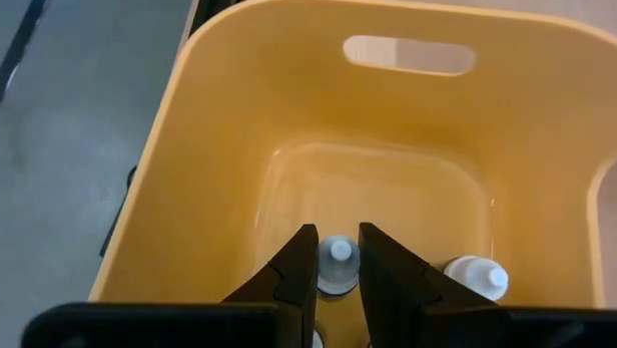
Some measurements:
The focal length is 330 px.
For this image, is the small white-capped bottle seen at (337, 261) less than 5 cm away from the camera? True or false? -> False
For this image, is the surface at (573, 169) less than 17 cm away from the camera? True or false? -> True
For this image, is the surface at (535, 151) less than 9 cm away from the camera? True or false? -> False
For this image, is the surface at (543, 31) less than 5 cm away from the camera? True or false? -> False
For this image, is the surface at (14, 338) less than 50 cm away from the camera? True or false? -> False
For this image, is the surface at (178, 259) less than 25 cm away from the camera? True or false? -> True
